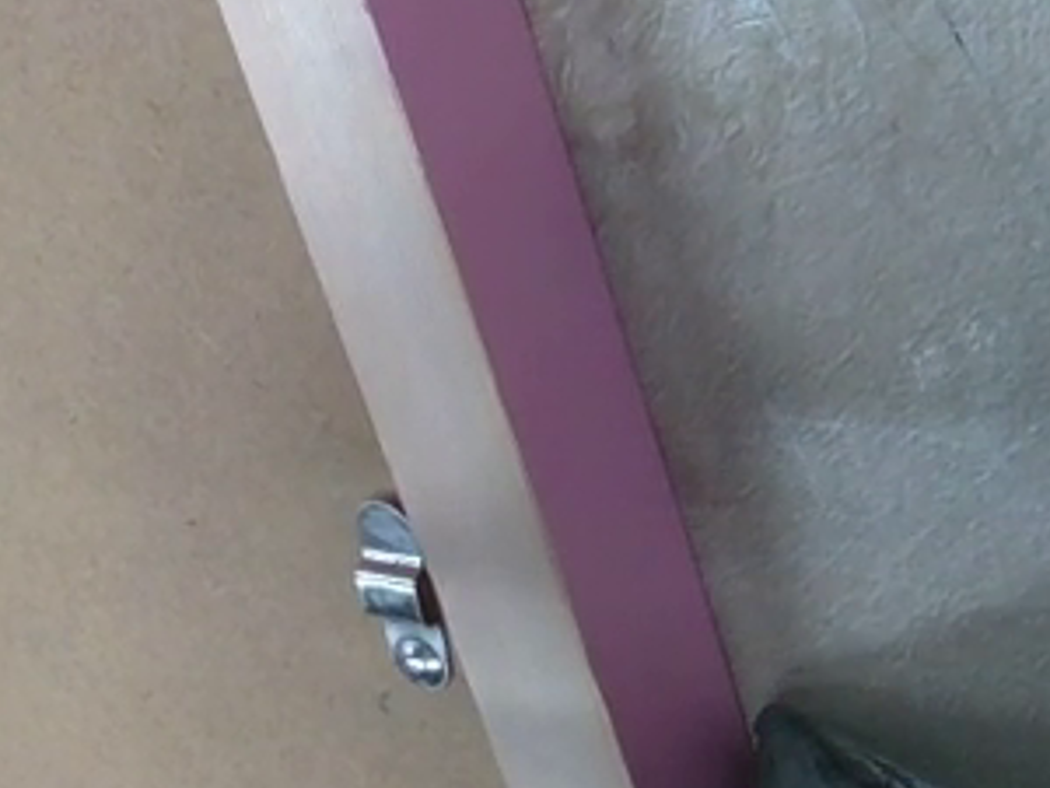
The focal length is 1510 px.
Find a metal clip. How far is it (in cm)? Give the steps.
Location: (390, 586)
Edge pixels: (367, 506), (428, 689)
Span in pixels = sqrt((428 - 367)**2 + (689 - 506)**2) = 193 px
Actual span ~ 2.2 cm
Distance from the camera = focal length * actual span / span in pixels = 1510 * 2.2 / 193 = 17.2 cm
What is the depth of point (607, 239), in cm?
13.7
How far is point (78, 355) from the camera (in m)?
0.19
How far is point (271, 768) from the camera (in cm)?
19.7
